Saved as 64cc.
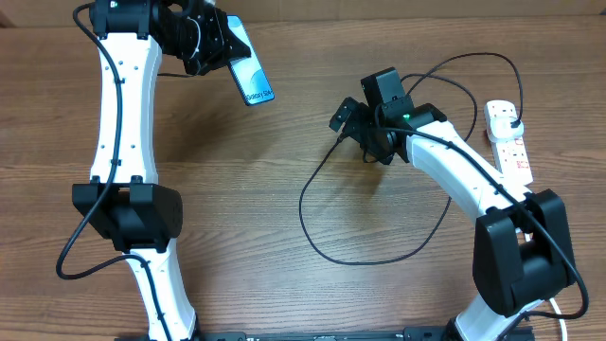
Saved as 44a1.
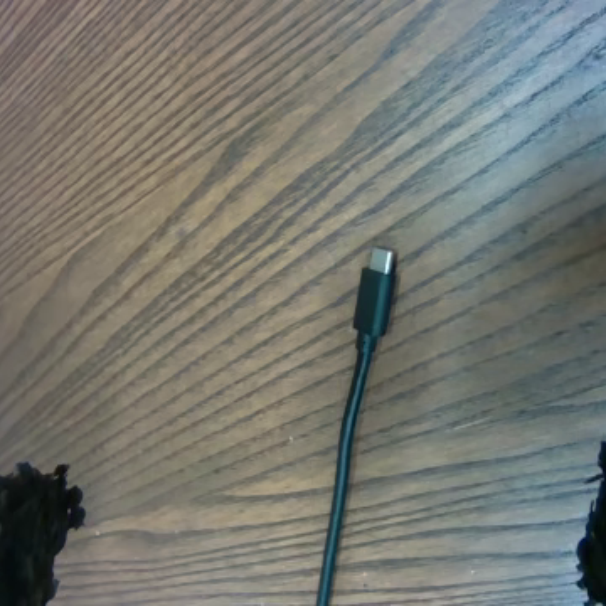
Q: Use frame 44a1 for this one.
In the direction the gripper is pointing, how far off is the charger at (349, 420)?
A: Looks like 8.0 centimetres.
